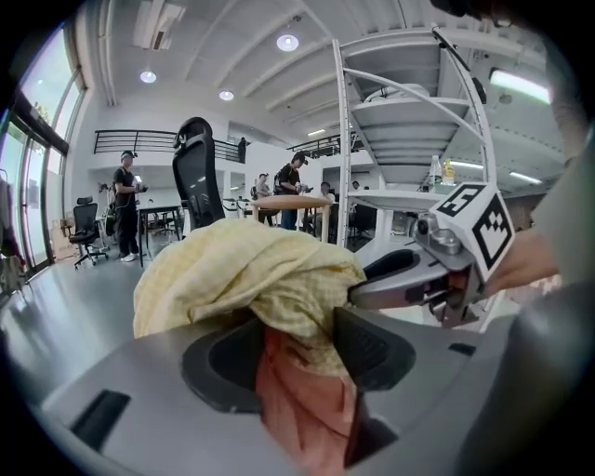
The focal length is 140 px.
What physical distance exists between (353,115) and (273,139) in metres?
8.02

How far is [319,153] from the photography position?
228.16 inches

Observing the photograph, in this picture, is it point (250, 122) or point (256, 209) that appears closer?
point (256, 209)

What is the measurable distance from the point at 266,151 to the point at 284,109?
273.0 cm

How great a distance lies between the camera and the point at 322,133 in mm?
6463

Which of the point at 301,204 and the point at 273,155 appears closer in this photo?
the point at 301,204

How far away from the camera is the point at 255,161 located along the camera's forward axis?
544.2 centimetres

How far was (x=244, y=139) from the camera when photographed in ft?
18.75

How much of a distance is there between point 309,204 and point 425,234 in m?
0.44

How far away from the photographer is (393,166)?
1.19 metres

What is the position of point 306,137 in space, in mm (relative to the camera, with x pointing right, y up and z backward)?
(446, 5894, -7126)

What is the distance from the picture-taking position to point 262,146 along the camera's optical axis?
5.11m

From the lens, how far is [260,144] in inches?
203.26

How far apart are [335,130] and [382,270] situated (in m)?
8.24

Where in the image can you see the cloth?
[252,271]

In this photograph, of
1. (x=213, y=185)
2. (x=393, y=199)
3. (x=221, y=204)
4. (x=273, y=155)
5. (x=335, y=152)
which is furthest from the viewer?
(x=335, y=152)

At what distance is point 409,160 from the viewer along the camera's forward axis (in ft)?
3.20

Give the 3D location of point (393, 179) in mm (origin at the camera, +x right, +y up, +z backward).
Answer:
(1353, 829, -1687)
